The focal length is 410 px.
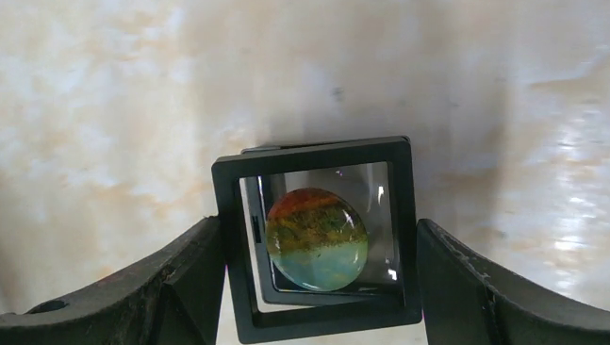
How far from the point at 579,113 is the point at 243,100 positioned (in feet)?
0.427

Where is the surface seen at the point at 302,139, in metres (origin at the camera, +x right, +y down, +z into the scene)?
(-0.001, -0.014, 0.173)

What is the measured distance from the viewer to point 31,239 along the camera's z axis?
25.0 cm

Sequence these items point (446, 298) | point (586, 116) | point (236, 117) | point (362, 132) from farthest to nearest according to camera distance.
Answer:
1. point (236, 117)
2. point (362, 132)
3. point (586, 116)
4. point (446, 298)

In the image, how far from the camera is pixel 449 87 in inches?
5.80

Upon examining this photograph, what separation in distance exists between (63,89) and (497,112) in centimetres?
20.9

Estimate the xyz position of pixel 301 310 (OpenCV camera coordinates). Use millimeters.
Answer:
(-1, 52, 153)

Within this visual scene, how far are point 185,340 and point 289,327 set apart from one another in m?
0.056

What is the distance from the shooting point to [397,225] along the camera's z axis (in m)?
0.139

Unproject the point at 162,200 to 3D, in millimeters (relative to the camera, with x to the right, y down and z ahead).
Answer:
(-70, 14, 207)

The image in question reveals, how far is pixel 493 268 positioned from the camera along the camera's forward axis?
0.314 ft

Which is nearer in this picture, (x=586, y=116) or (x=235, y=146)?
(x=586, y=116)

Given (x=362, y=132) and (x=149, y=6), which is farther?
(x=149, y=6)

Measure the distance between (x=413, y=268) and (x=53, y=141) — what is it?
0.657ft

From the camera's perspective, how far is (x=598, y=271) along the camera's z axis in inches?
5.50

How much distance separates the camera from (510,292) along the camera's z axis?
0.261 feet

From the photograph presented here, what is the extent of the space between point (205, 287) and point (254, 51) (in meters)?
0.102

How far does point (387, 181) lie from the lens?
0.155 meters

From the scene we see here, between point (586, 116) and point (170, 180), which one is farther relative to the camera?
point (170, 180)

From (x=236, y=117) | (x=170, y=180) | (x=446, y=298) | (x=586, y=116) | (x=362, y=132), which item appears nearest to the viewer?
(x=446, y=298)

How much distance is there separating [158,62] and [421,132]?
124 millimetres

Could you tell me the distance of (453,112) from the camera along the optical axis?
0.148m

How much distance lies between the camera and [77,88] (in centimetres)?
21.4
